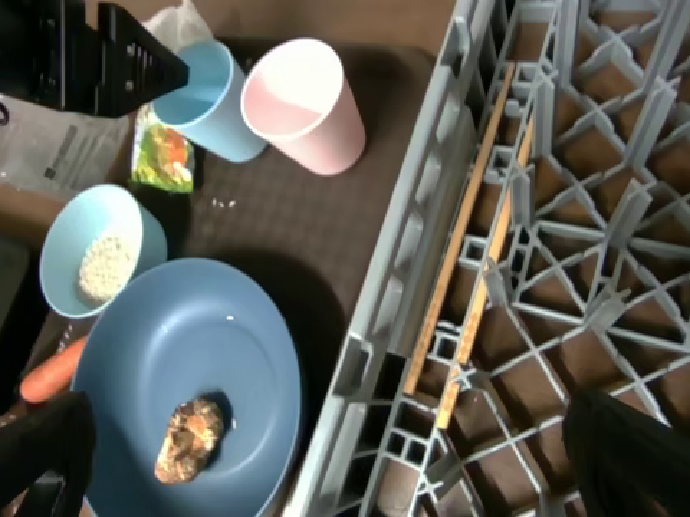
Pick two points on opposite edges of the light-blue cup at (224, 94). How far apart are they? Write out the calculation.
Real size ~ 6.8 cm
Edges: (197, 144), (239, 67)
Apparent size = sqrt((239 - 197)**2 + (144 - 67)**2) = 88 px
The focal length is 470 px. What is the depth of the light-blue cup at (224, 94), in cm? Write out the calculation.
Distance = focal length * real size / apparent size = 470 * 6.8 / 88 = 36.3 cm
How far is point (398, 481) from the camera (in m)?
0.298
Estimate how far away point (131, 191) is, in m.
0.469
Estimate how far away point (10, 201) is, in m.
0.547
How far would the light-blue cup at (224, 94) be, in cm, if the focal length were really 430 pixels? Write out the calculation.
Distance = focal length * real size / apparent size = 430 * 6.8 / 88 = 33.2 cm
